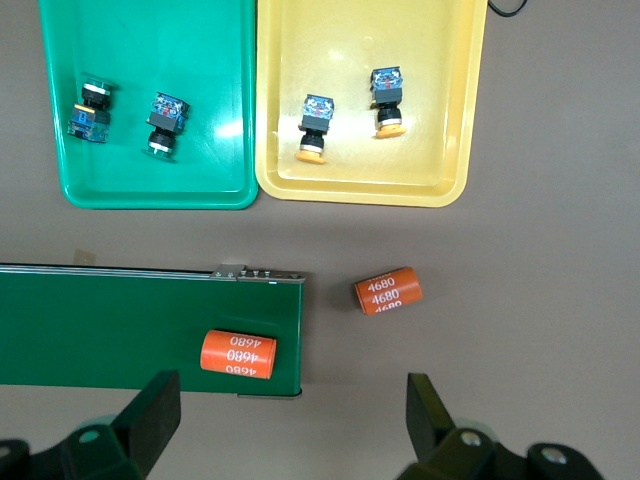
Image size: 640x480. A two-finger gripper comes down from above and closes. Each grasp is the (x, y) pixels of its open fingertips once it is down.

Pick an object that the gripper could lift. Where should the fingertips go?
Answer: [[146, 117], [188, 136]]

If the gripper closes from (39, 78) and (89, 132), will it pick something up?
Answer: No

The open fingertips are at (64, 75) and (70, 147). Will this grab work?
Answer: No

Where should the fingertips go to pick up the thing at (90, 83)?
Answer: [[91, 76], [97, 147]]

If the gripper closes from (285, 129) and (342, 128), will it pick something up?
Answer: Yes

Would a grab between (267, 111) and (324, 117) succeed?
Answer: No

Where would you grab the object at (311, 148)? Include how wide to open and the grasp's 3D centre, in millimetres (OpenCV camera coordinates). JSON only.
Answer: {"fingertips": [[291, 124], [336, 134]], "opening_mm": 59, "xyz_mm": [-11, -142, 491]}

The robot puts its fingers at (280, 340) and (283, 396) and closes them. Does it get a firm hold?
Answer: No

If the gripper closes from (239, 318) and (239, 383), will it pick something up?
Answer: Yes

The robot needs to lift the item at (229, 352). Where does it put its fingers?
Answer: [[239, 377], [244, 325]]

